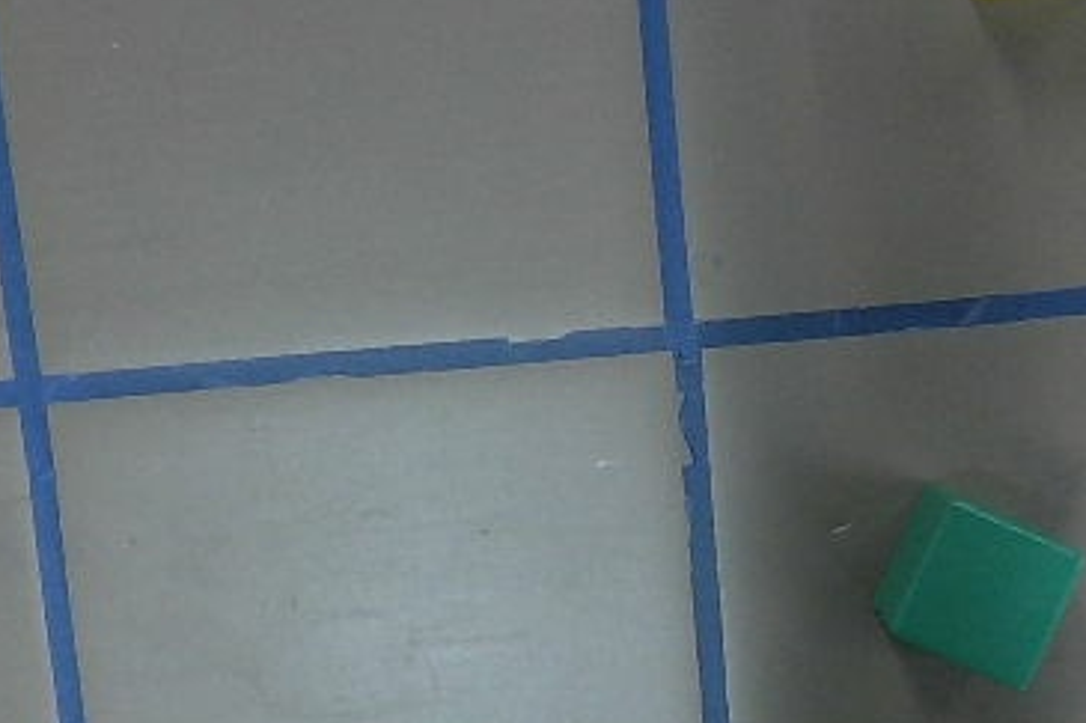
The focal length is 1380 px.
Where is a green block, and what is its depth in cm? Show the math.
Position in the image: (977, 587)
Endpoints: (898, 554), (1058, 626)
Span in the image = sqrt((1058 - 898)^2 + (626 - 554)^2) = 175 px
Actual span ≈ 5.6 cm
Distance = focal length * actual span / span in the image = 1380 * 5.6 / 175 = 44.2 cm
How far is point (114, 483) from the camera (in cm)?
50.5
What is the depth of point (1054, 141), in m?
0.482
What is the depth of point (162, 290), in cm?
49.7
